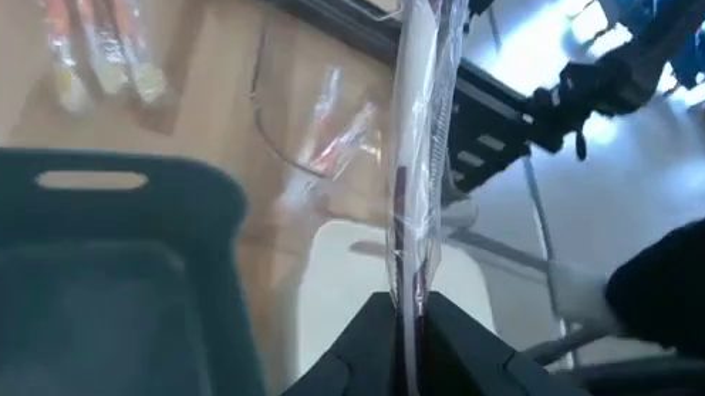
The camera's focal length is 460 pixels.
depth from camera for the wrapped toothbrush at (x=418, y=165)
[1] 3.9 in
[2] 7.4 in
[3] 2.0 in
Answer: 1
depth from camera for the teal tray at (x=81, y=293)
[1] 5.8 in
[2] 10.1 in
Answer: 2
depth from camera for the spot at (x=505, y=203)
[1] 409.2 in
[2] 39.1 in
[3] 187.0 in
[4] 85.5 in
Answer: 4
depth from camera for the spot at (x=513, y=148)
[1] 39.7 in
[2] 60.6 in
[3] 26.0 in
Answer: 3
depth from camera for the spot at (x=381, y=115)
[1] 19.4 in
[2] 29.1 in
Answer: 1
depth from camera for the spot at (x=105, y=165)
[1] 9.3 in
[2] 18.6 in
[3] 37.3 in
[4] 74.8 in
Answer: 1
